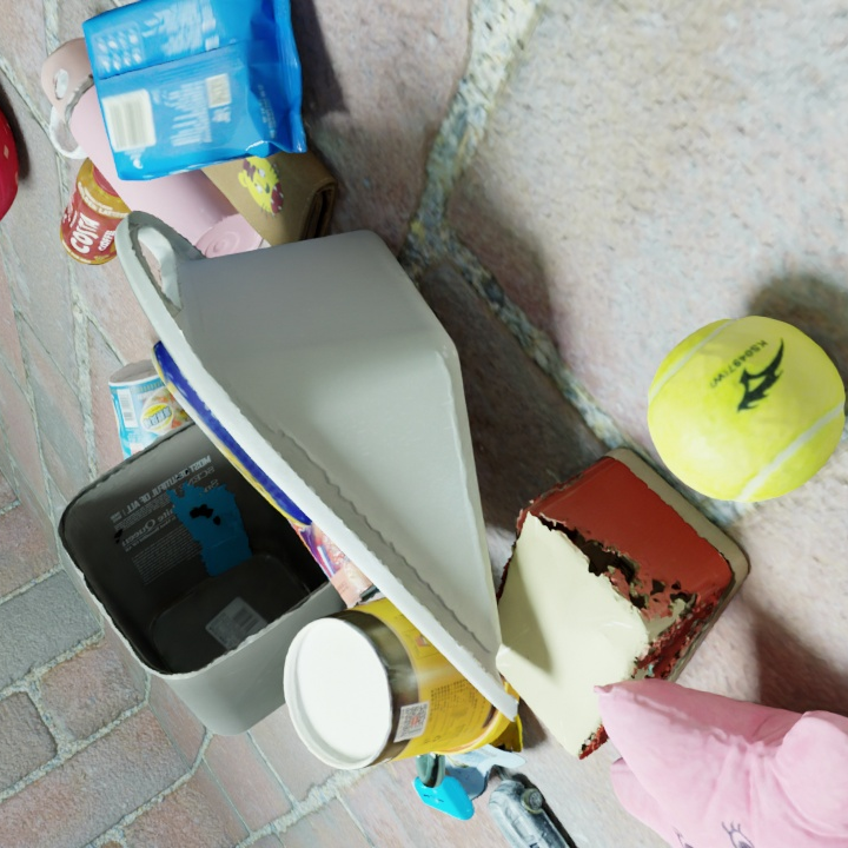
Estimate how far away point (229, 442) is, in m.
0.619
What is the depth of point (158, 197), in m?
0.715
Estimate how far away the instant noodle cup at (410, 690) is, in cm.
69.4
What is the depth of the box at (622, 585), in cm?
53.8
